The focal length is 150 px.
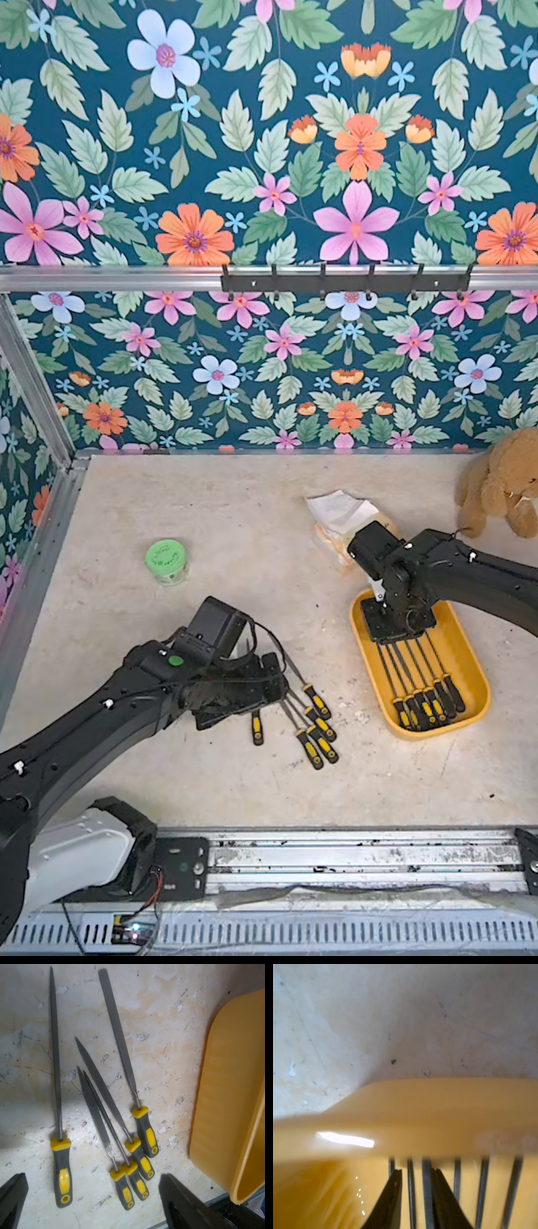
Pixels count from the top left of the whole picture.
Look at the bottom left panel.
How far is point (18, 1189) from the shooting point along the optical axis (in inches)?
2.85

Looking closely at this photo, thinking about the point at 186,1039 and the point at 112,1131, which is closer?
the point at 112,1131

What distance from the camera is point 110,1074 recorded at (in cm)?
13.7

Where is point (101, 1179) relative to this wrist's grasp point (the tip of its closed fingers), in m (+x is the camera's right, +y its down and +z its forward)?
(-0.013, 0.036, 0.070)

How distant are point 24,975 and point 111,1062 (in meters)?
0.08

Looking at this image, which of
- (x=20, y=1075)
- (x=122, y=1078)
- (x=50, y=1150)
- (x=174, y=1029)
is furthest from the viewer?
(x=174, y=1029)

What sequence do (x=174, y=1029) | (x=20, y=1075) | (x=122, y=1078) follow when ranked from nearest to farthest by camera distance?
(x=20, y=1075)
(x=122, y=1078)
(x=174, y=1029)

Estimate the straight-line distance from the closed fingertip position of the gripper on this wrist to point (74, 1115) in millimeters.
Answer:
55

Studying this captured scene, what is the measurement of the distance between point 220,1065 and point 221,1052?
1.4cm

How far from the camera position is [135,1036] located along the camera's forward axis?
0.469 ft

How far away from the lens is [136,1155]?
0.563 feet

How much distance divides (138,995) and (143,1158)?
0.506ft

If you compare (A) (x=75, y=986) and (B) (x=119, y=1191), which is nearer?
(A) (x=75, y=986)

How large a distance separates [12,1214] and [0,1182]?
49mm

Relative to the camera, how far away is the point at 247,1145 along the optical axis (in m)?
0.18

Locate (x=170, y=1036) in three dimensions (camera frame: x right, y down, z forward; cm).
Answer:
(3.7, -6.0, 17.0)

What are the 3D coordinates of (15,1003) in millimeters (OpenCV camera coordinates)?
(-74, -56, 80)

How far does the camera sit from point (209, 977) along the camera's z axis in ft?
0.60

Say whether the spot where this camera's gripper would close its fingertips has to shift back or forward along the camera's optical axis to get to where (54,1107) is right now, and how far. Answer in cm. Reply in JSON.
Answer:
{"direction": "forward", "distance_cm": 1.8}

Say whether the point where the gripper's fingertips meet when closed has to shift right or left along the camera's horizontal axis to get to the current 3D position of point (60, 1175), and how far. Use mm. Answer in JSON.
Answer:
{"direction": "left", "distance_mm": 38}

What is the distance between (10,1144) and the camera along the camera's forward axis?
0.313 ft

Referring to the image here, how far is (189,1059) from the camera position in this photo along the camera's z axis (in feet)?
0.65

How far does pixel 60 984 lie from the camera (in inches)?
3.70

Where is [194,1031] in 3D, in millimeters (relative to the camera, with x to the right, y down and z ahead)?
(67, -69, 192)

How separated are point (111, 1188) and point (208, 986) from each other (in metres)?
0.24

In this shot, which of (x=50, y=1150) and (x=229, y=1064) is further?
(x=229, y=1064)
